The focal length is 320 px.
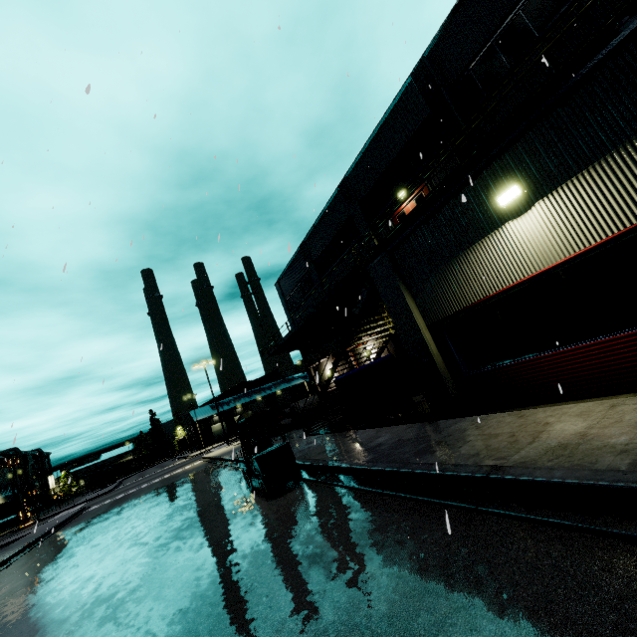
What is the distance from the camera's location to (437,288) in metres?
8.43

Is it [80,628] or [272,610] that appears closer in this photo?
[272,610]

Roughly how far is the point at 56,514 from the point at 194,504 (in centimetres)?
4682

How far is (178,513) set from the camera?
11609 mm

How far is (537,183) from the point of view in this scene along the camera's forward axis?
6004mm

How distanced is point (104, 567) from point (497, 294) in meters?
12.0

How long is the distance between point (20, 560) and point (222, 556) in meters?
17.1

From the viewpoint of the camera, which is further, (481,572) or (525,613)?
(481,572)

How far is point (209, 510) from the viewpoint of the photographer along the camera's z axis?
399 inches

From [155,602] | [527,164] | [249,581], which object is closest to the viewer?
[249,581]

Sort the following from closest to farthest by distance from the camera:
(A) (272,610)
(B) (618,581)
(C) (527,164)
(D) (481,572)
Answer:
1. (B) (618,581)
2. (D) (481,572)
3. (A) (272,610)
4. (C) (527,164)

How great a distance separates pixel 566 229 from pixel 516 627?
601 cm

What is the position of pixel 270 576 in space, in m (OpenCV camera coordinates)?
(-0.69, 3.69, 4.55)

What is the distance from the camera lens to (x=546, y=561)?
2877 millimetres

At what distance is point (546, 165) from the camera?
5.82 metres

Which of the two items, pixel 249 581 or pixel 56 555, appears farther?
pixel 56 555

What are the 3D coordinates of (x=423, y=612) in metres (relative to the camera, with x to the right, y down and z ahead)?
(0.94, 2.64, 2.86)

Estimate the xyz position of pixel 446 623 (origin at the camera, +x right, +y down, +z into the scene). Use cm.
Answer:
(107, 254, 266)

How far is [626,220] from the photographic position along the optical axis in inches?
201

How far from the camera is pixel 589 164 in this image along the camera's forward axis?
5.32 m

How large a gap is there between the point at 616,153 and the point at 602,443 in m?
4.44

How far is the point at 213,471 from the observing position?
20.5 meters

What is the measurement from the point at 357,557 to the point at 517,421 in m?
3.97
